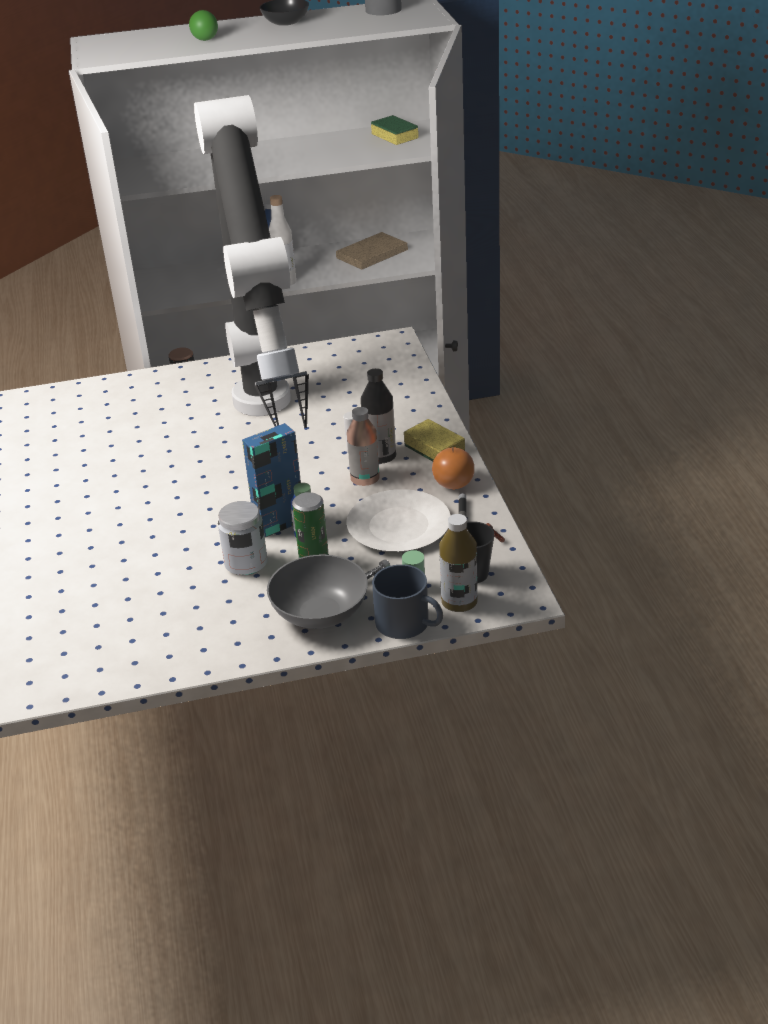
Is the spot at pixel (271, 564) less than 100 cm from the camera?
A) Yes
B) No
B) No
Is the box at (272, 475) less than 100 cm from the camera?
A) Yes
B) No
B) No
Is the jar at (242, 538) less than 400 cm from the camera?
A) Yes
B) No
A) Yes
Is the spot at pixel (210, 692) less than 150 cm from the camera?
A) No
B) Yes
A) No
Is the bottle at (380, 414) less than 400 cm from the camera?
A) No
B) Yes
B) Yes
Is the spot at pixel (467, 601) less than 100 cm from the camera?
A) No
B) Yes
A) No
The spot at pixel (422, 537) is how far from the camera?
A) 818 cm
B) 438 cm
C) 235 cm
C) 235 cm
Determine the distance from the bottle at (380, 414) to the jar at (242, 538).
A) 119 cm
B) 70 cm
C) 41 cm
C) 41 cm
